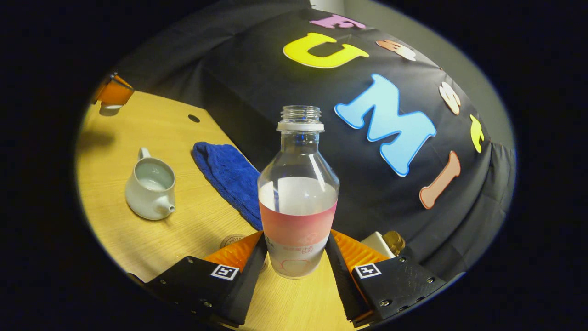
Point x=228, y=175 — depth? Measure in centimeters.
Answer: about 35.1 centimeters
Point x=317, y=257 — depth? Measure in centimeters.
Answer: about 11.3 centimeters
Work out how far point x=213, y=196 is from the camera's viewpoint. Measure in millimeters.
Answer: about 289 millimeters
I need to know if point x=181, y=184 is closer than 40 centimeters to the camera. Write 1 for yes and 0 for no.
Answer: 1
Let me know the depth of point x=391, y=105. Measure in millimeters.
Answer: about 416 millimeters
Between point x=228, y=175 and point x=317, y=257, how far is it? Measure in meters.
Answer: about 0.314 meters
